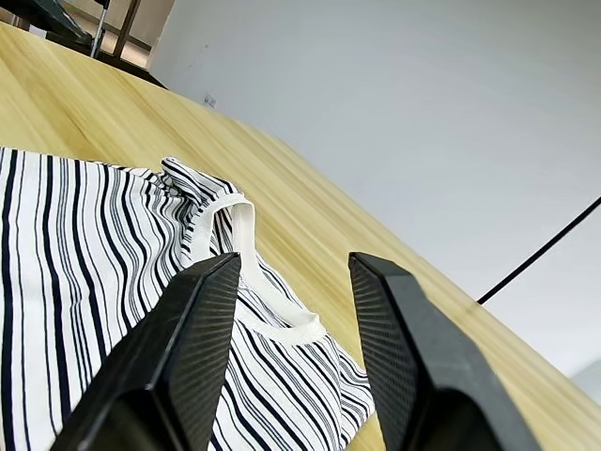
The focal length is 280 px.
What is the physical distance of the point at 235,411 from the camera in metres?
0.167

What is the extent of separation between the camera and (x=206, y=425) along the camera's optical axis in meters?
0.071

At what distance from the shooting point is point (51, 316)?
0.151m

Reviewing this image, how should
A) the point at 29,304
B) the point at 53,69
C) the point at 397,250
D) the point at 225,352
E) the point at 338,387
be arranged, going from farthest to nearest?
the point at 397,250, the point at 53,69, the point at 338,387, the point at 29,304, the point at 225,352

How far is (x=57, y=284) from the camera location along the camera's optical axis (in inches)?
6.53

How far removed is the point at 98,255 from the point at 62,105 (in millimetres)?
265

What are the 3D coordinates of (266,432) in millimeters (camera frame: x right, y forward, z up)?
(-19, 167, -112)

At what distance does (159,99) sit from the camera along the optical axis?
58.5 centimetres

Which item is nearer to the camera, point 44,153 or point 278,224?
point 44,153

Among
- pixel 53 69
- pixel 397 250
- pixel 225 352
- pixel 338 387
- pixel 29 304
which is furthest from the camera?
pixel 397 250

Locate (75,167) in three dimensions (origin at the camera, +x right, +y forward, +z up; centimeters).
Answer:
(-19.2, 24.5, 6.4)

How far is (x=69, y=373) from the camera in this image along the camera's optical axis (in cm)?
13.7

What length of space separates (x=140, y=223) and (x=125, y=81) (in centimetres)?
47.6

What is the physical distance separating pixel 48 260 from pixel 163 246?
0.072m

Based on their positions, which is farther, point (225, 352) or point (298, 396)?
point (298, 396)

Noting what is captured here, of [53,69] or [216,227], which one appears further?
[53,69]

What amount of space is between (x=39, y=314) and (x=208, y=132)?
52.2 cm

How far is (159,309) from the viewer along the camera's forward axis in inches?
2.61

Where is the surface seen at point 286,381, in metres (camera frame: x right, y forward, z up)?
(-0.008, 0.201, -0.098)

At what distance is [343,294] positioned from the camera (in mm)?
373

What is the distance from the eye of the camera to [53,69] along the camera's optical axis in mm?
402

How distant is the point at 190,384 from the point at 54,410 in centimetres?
11.2

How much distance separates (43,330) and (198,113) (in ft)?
2.128
